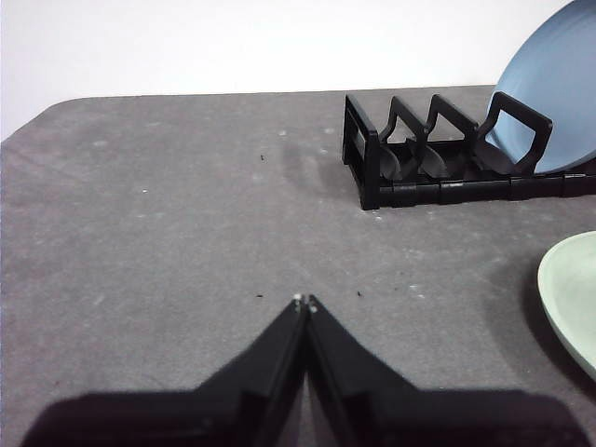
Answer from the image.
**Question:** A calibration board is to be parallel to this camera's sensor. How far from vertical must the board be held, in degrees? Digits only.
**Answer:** 33

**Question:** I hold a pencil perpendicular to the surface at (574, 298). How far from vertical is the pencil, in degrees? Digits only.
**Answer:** 13

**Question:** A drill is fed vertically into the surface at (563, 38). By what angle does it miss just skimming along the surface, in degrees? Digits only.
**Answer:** 20

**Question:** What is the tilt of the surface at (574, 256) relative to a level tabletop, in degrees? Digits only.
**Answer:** 46

